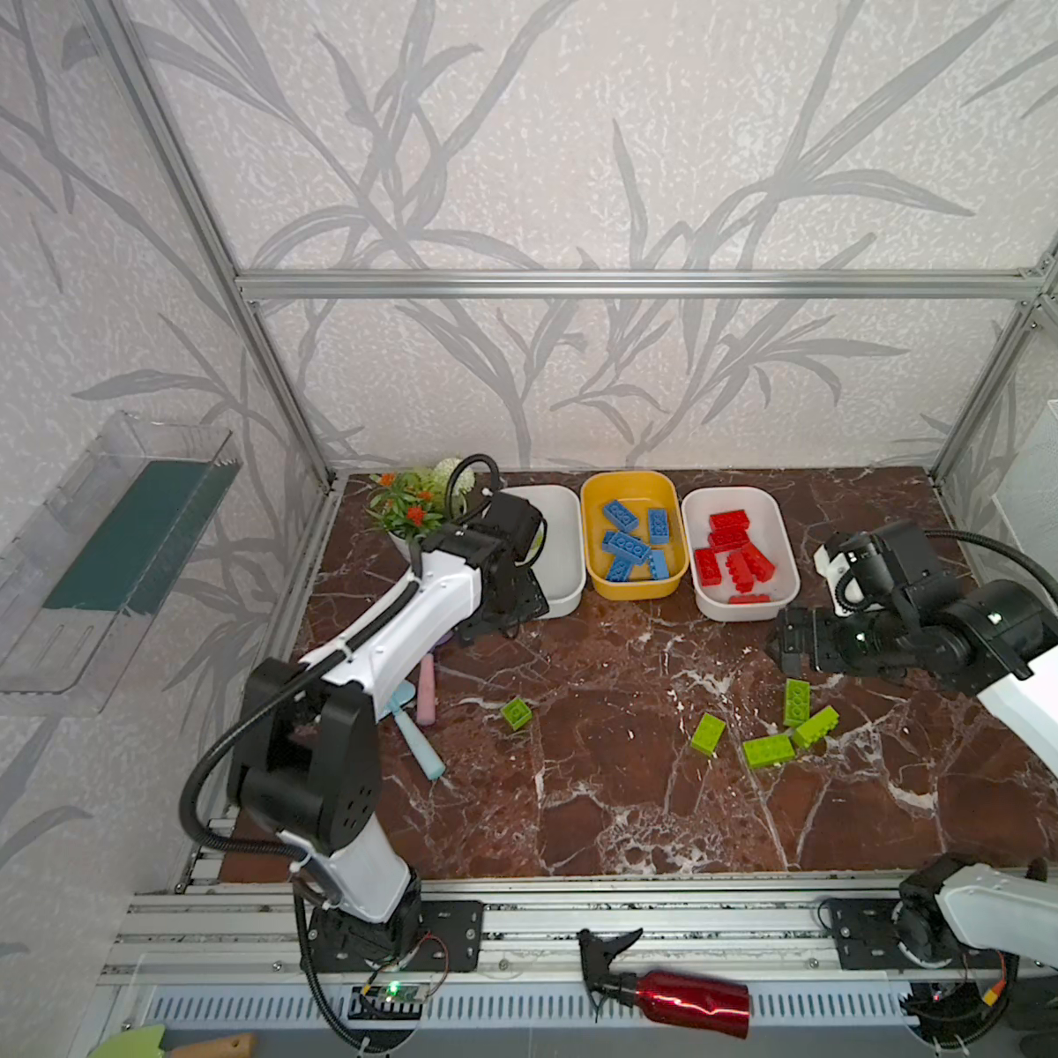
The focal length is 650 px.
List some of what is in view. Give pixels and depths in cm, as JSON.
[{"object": "small green lego brick", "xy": [710, 731], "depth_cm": 89.9}, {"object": "red spray bottle", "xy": [656, 994], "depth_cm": 68.1}, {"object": "left circuit board", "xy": [401, 996], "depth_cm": 71.3}]
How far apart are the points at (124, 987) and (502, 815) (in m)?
0.442
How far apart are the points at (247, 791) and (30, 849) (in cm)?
37.5
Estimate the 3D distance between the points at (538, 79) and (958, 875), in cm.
99.9
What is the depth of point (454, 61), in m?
0.769
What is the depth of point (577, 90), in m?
0.792
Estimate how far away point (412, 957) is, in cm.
72.3
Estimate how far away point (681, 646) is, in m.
1.000
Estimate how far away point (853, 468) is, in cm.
126.4
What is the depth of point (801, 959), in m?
0.741
